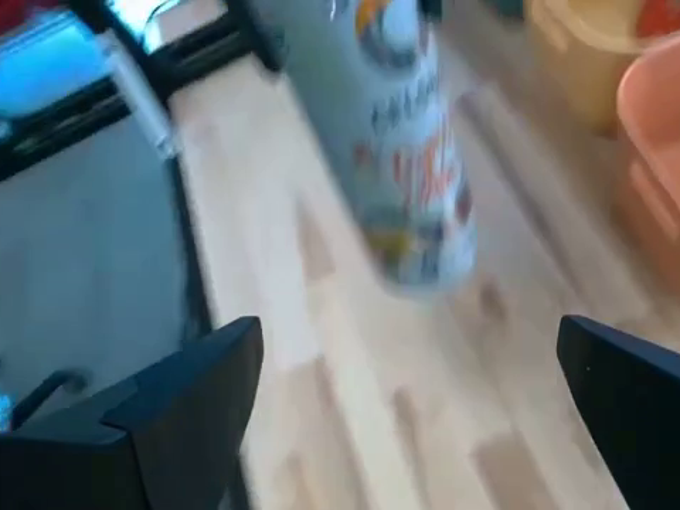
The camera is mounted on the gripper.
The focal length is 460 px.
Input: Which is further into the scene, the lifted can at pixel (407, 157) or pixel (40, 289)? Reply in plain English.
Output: The farther one is pixel (40, 289).
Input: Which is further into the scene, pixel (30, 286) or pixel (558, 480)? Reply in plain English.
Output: The farther one is pixel (30, 286).
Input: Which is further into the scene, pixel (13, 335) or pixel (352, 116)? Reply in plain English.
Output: The farther one is pixel (13, 335).
